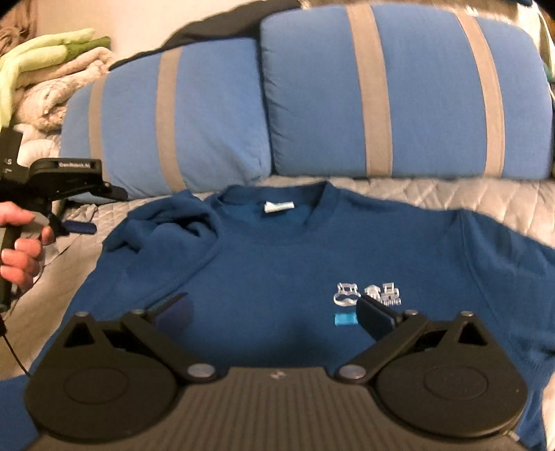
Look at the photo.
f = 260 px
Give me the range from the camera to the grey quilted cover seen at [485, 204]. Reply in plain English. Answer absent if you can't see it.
In camera coordinates, the grey quilted cover seen at [485, 204] has a depth of 28 cm.
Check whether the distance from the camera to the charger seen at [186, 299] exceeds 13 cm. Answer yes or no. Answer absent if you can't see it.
absent
